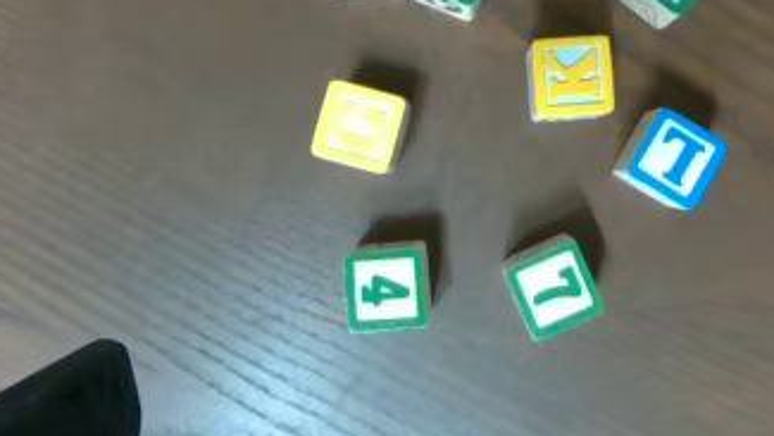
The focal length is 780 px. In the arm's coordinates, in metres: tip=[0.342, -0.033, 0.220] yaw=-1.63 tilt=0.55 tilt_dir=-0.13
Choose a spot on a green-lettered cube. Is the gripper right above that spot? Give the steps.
Green-lettered cube: pixel (382, 270)
Spot straight below the gripper: (456, 248)
Offset right in the picture: about -0.028 m
Offset up in the picture: about -0.007 m
Picture right, in the arm's axes = (cos(yaw), sin(yaw)) = (cos(-1.63), sin(-1.63)) = (-0.059, -0.998)
Picture up, in the arm's axes = (-sin(yaw), cos(yaw)) = (0.998, -0.059)
Move = offset right * picture right + offset up * picture up = -0.028 * (-0.059, -0.998) + (-0.007) * (0.998, -0.059) = (-0.005, 0.028) m
New position = tip + move = (0.342, -0.033) + (-0.005, 0.028) = (0.337, -0.005) m
Distance to move = sqrt((-0.005)^2 + 0.028^2) = 0.028 m
Lined up (within 0.02 m)? 0.028 >= 0.02, so no
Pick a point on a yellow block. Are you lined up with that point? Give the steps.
Yellow block: pixel (363, 117)
Spot straight below the gripper: (456, 248)
Offset right in the picture: about -0.036 m
Offset up in the picture: about 0.051 m
Picture right, in the arm's axes = (cos(yaw), sin(yaw)) = (cos(-1.63), sin(-1.63)) = (-0.059, -0.998)
Picture up, in the arm's axes = (-sin(yaw), cos(yaw)) = (0.998, -0.059)
Move = offset right * picture right + offset up * picture up = -0.036 * (-0.059, -0.998) + 0.051 * (0.998, -0.059) = (0.053, 0.033) m
New position = tip + move = (0.342, -0.033) + (0.053, 0.033) = (0.395, 0.000) m
Distance to move = sqrt(0.053^2 + 0.033^2) = 0.062 m
Lined up (within 0.02 m)? 0.062 >= 0.02, so no
